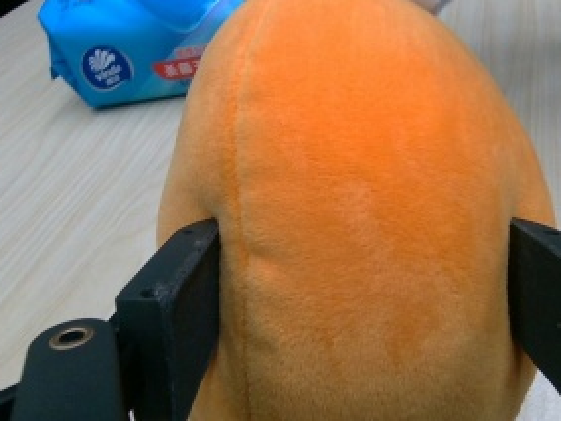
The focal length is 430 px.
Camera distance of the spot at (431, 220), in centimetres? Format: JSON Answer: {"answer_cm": 7.1}
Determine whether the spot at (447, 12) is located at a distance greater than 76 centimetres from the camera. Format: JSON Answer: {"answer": false}
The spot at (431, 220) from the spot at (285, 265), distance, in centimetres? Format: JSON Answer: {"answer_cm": 2.6}
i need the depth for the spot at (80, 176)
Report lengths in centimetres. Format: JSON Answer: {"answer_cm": 27.5}
